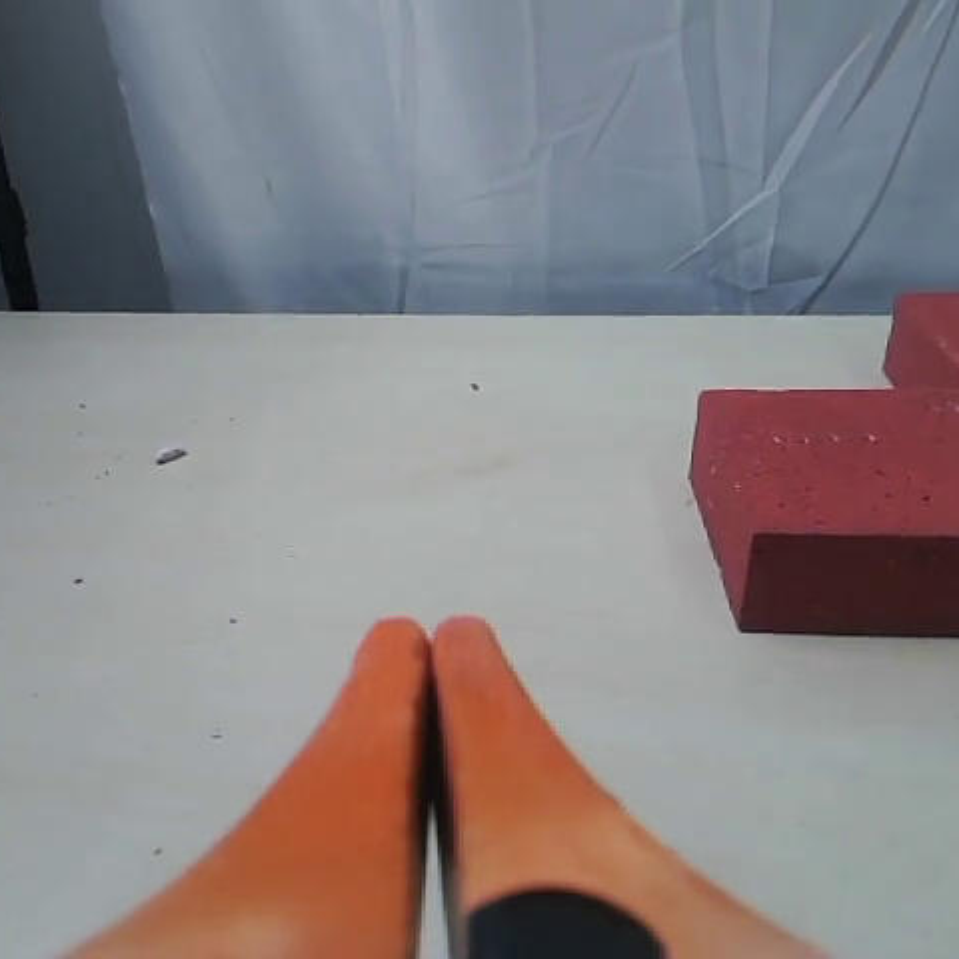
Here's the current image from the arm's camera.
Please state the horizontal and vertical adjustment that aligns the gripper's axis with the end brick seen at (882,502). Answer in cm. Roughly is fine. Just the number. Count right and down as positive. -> [+18, +9]
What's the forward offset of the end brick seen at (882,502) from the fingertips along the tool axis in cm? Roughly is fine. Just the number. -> 25
